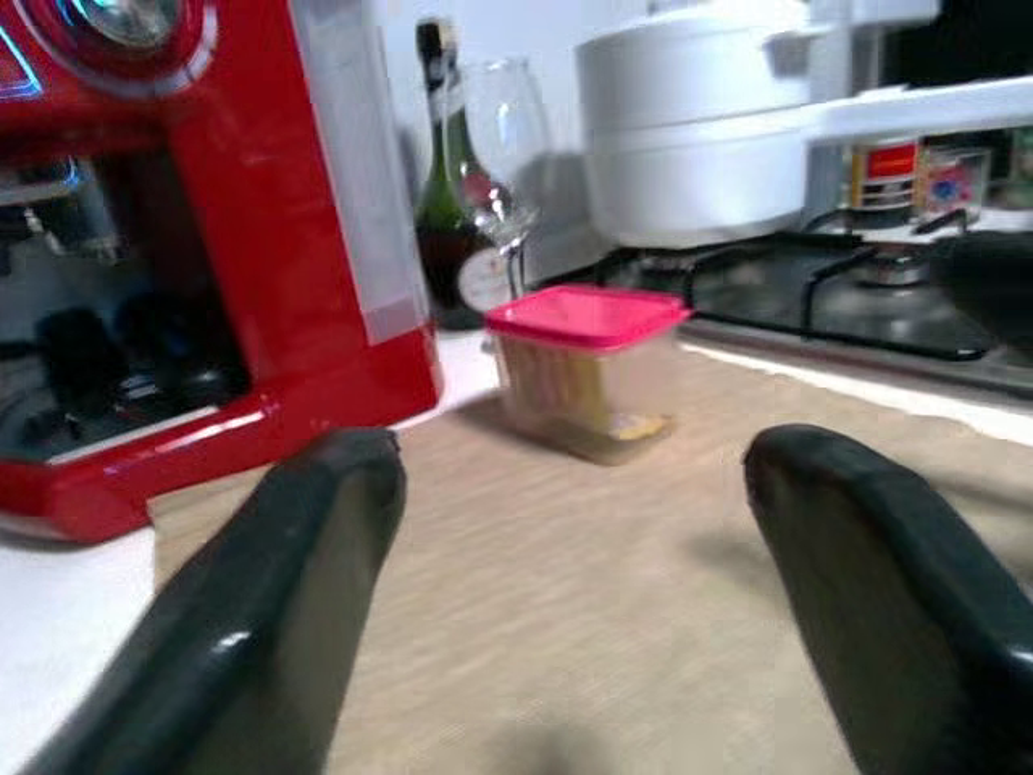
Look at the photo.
If one arm comes in from the left edge of the photo and another from the right, which arm is nearer to the red coffee machine at [213, 305], left or right? -> left
Does the red coffee machine at [213, 305] lie within pixel columns width / 2 to width? -> no
